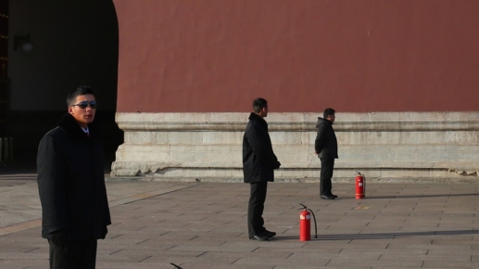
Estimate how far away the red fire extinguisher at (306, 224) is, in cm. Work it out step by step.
Edges: (303, 204), (304, 241)
Actual size ~ 33.7 cm
Size in pixels = sqrt((304 - 303)**2 + (241 - 204)**2) = 37 px
Focal length ~ 930 px
Distance = focal length * actual size / size in pixels = 930 * 33.7 / 37 = 847.1 cm
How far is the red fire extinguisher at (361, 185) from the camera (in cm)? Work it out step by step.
Edges: (359, 171), (359, 199)
Actual size ~ 35.0 cm
Size in pixels = 199 - 171 = 28 px
Distance = focal length * actual size / size in pixels = 930 * 35.0 / 28 = 1162.5 cm
